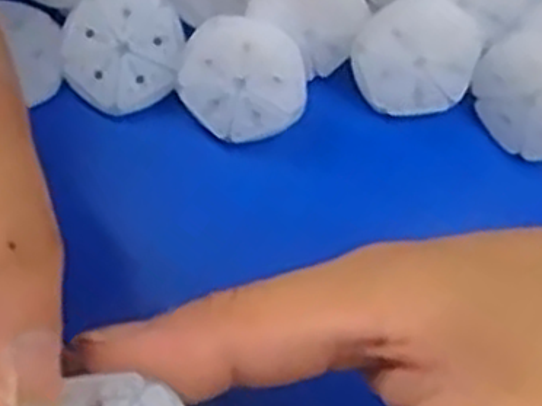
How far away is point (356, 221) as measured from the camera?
311 mm

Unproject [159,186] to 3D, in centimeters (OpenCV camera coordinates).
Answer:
(-3.4, -0.5, 30.6)

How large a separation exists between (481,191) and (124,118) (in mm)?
112

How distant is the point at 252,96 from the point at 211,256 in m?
0.052

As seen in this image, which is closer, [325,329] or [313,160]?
[325,329]

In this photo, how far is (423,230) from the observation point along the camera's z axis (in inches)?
12.20

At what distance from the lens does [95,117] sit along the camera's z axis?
30.3 centimetres

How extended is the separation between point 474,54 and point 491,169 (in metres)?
0.036

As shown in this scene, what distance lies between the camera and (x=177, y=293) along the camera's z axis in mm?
307

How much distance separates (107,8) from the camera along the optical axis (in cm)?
30.2

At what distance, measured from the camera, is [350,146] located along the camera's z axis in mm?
310

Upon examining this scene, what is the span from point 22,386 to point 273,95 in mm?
142

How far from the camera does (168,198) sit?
12.06 inches

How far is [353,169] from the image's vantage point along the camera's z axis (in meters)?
0.310

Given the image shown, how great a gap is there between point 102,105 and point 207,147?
3.5 centimetres

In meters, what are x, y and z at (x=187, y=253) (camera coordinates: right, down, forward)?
(-0.026, 0.016, 0.306)

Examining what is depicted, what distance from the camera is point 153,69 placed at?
30.1 centimetres

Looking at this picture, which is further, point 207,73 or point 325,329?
point 207,73

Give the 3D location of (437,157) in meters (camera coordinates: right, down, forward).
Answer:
(0.052, -0.014, 0.310)

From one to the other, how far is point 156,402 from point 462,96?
15.7 centimetres

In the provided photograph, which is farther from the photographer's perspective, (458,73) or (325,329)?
(458,73)
